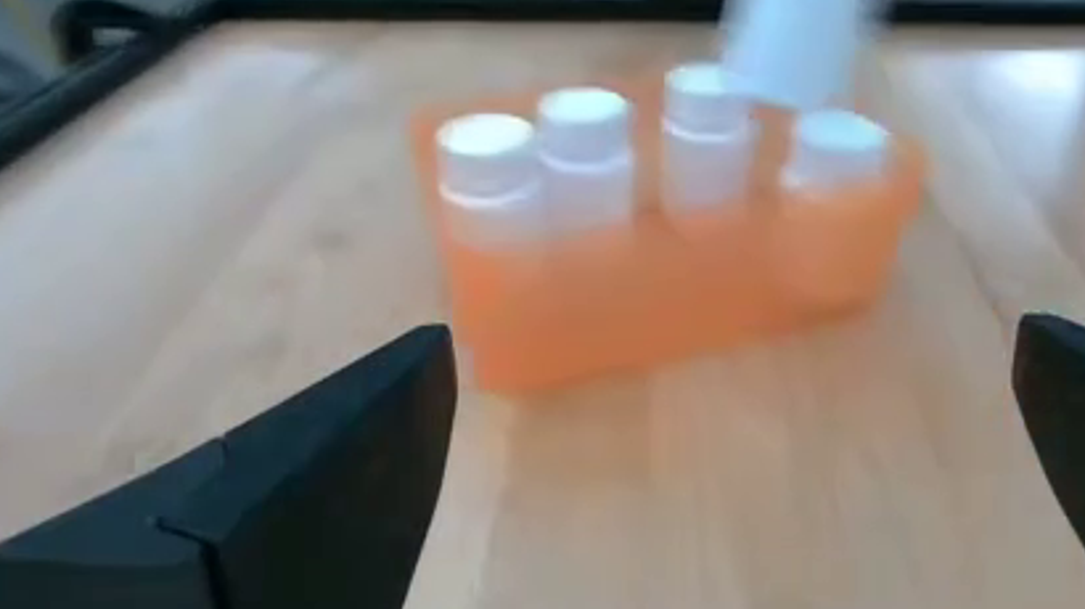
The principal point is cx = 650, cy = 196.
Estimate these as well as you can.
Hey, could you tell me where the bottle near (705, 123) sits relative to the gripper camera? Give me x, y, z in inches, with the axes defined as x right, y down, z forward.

(0.9, -1.2, 14.4)

